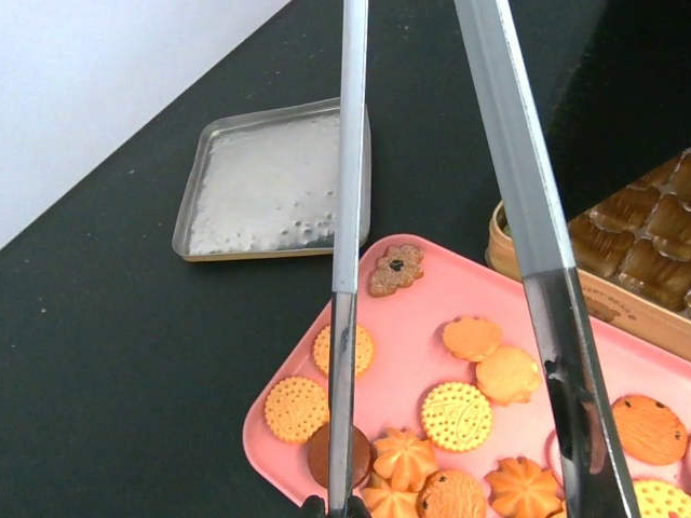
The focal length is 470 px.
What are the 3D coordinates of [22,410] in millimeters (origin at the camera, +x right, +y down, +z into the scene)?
(-278, 130, 392)

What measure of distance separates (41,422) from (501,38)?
1.461ft

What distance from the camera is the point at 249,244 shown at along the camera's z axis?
0.430 meters

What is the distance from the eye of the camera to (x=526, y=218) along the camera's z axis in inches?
3.53

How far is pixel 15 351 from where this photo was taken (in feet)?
1.394

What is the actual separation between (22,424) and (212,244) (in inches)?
8.63

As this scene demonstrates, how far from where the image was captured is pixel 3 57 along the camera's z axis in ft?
1.437

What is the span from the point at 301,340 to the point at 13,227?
381 mm

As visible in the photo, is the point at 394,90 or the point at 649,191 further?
the point at 394,90

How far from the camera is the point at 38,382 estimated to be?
1.324ft

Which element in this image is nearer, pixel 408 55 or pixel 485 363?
pixel 485 363

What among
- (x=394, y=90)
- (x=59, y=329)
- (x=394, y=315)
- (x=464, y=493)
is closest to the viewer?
(x=464, y=493)

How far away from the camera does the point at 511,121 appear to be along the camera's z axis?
0.090 m

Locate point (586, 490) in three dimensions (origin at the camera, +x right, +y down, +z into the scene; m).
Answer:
(0.044, 0.042, 0.085)

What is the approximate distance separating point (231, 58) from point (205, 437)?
1.513 ft

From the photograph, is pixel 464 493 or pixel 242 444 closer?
pixel 464 493

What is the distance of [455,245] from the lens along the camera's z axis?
15.76 inches

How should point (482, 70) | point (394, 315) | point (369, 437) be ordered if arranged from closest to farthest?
point (482, 70) → point (369, 437) → point (394, 315)

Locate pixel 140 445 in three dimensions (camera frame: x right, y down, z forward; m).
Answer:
(-0.159, 0.145, 0.358)

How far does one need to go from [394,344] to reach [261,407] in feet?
0.362

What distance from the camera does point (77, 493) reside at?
0.347 m

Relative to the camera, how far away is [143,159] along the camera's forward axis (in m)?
0.528

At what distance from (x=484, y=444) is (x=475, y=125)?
11.72 inches
